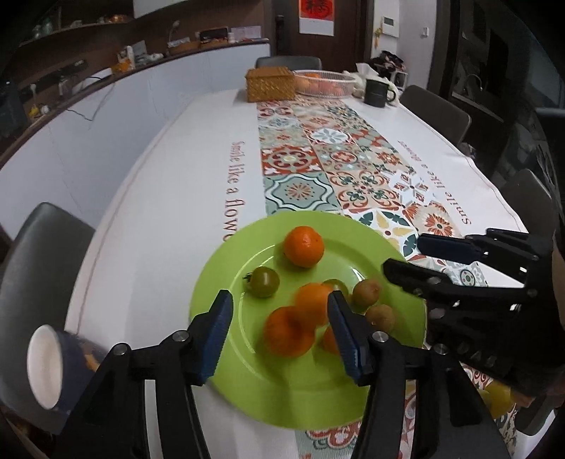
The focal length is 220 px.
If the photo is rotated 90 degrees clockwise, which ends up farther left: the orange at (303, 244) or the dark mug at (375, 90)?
The orange
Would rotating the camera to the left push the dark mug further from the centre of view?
Yes
